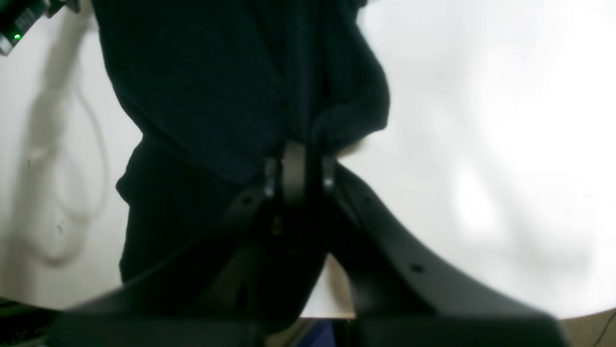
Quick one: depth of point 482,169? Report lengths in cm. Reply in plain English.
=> From where the picture was taken, point 482,169 is about 13.1 centimeters away.
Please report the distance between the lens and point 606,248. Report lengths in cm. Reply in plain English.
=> The camera sees point 606,248 at a depth of 11.2 centimeters.
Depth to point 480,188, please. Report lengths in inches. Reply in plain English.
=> The range from the camera to point 480,188 is 5.2 inches.
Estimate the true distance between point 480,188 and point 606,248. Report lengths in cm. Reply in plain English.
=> distance from point 480,188 to point 606,248 is roughly 5.4 centimeters
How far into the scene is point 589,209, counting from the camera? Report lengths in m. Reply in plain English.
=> Measured from the camera, point 589,209 is 0.114 meters away.
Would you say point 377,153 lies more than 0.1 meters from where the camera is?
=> Yes
